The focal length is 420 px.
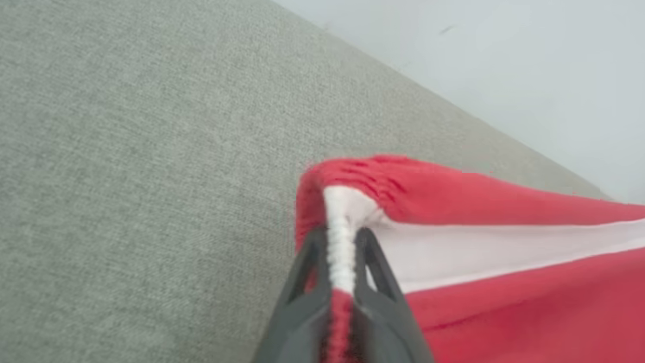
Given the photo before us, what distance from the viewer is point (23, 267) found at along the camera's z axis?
108 mm

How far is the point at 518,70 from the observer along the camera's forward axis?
0.530 metres

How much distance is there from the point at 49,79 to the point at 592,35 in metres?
0.559

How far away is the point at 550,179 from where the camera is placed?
34.8 centimetres

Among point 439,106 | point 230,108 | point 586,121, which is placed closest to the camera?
point 230,108

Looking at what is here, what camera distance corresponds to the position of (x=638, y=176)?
2.105 feet

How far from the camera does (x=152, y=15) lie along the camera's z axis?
0.674ft

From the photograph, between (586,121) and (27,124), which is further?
(586,121)

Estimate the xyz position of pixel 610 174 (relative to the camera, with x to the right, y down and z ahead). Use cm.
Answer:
(44.7, -1.2, 63.7)

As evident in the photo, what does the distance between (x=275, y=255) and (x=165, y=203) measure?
0.135 ft

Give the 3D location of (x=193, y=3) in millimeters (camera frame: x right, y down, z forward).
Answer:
(-68, -95, 233)

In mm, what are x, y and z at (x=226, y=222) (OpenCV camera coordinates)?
(-34, 15, 147)

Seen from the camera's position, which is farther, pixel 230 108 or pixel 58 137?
pixel 230 108

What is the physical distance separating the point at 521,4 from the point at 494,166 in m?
0.275

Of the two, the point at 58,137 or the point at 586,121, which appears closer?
the point at 58,137

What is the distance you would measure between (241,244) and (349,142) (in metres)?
0.094

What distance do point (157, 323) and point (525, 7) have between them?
51.3cm

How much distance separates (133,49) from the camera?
182mm

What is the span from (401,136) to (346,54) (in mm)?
79

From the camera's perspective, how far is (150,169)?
14.6 cm

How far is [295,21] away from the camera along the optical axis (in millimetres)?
289

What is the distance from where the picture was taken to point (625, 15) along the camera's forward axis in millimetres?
481

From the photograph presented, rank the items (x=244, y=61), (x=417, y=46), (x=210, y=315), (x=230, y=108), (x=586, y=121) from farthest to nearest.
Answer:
(x=586, y=121) → (x=417, y=46) → (x=244, y=61) → (x=230, y=108) → (x=210, y=315)
